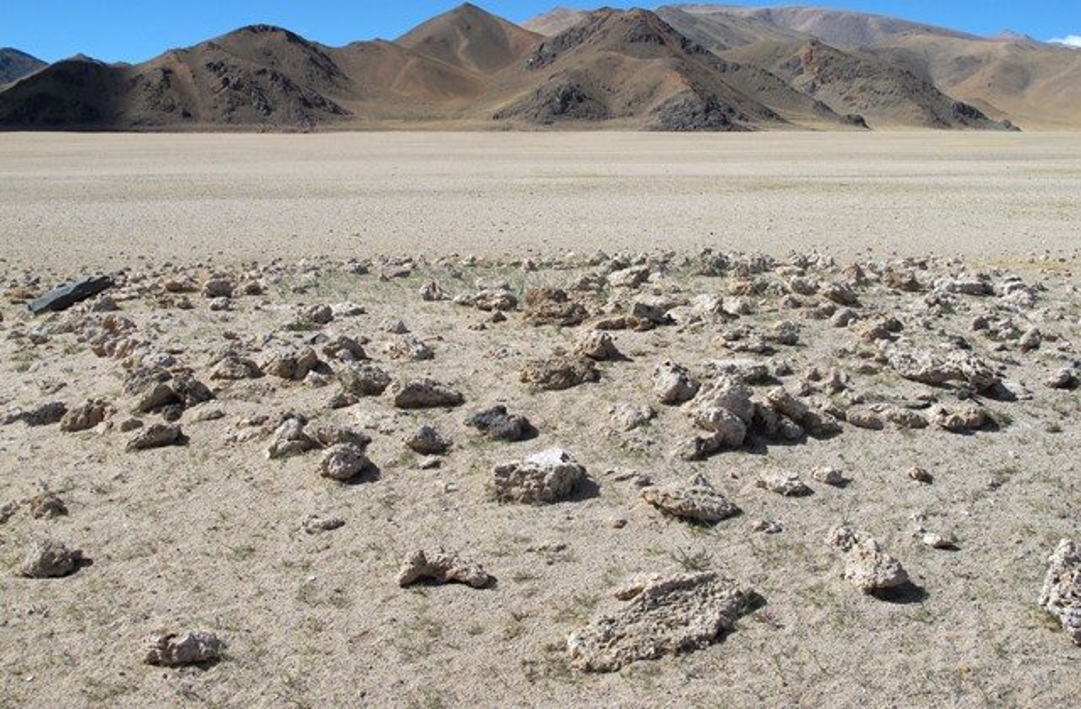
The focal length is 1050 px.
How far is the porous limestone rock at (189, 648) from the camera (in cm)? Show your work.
Endpoints: (144, 651), (224, 646)
Real span: about 32.4 cm
Span in the image = sqrt((224 - 144)^2 + (651 - 646)^2) = 80 px
Distance from the camera = focal length * real span / span in the image = 1050 * 32.4 / 80 = 425.2 cm
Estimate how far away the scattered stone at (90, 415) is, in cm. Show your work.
Endpoints: (60, 429), (111, 403)
Real span: about 36.6 cm
Span in the image = sqrt((111 - 60)^2 + (429 - 403)^2) = 57 px
Distance from the camera = focal length * real span / span in the image = 1050 * 36.6 / 57 = 674.2 cm
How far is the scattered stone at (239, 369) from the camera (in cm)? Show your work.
Endpoints: (209, 371), (262, 372)
Real span: about 37.1 cm
Span in the image = sqrt((262 - 209)^2 + (372 - 371)^2) = 53 px
Distance from the camera = focal length * real span / span in the image = 1050 * 37.1 / 53 = 735.0 cm
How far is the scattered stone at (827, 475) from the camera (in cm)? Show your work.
Endpoints: (811, 471), (849, 480)
Real span: about 20.6 cm
Span in the image = sqrt((849 - 811)^2 + (480 - 471)^2) = 39 px
Distance from the camera = focal length * real span / span in the image = 1050 * 20.6 / 39 = 554.6 cm
